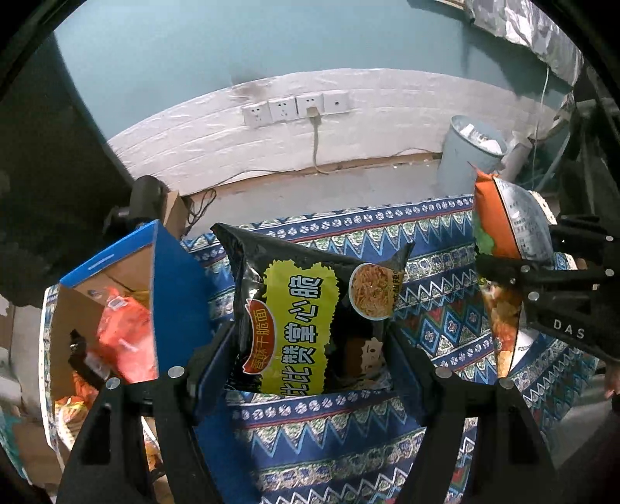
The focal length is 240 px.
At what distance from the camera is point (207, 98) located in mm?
540

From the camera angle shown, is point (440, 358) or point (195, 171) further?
point (195, 171)

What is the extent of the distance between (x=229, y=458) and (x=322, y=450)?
0.092 meters

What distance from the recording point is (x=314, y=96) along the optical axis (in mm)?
606

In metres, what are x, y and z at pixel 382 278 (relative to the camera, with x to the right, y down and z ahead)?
(0.032, 0.007, 0.098)

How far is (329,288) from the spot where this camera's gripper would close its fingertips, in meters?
0.045

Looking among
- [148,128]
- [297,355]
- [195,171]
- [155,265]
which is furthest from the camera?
[195,171]

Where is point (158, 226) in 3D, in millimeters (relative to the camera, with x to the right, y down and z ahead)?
(-151, -35, 203)

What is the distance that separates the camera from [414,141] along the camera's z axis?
31.28 inches

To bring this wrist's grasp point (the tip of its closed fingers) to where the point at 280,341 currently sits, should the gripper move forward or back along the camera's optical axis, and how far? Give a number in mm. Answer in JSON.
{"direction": "back", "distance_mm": 40}

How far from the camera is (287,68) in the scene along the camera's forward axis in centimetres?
51.0

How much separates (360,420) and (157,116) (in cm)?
88.0

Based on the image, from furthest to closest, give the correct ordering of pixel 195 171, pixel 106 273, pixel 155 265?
pixel 195 171
pixel 106 273
pixel 155 265

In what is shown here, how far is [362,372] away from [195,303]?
0.199 m

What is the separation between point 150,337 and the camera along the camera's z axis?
0.169m

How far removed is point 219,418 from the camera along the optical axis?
0.179 metres

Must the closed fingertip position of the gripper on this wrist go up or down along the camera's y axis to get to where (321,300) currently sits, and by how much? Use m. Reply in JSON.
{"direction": "up", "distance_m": 0.019}

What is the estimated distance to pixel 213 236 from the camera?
31.0 centimetres

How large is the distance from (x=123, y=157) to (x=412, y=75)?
40.75 inches

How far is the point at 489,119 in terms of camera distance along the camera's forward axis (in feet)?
2.187

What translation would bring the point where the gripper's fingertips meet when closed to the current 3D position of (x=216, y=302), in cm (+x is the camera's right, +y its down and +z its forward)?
(-10.9, 1.5, 13.4)

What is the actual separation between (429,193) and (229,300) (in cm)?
84.6

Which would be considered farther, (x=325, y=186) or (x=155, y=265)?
(x=325, y=186)

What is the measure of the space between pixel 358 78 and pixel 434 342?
2.389 feet

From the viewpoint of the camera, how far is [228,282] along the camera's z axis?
0.268 meters

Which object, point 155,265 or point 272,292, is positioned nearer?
point 272,292

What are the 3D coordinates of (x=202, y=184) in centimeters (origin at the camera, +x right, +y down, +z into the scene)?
(-41.6, -29.9, 83.0)
